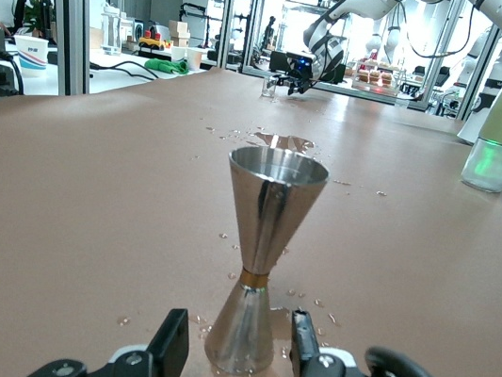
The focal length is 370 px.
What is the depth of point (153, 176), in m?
0.425
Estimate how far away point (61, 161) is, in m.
0.416
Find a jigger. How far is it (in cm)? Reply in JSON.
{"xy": [279, 184], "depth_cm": 14.3}
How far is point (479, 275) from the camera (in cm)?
35.2
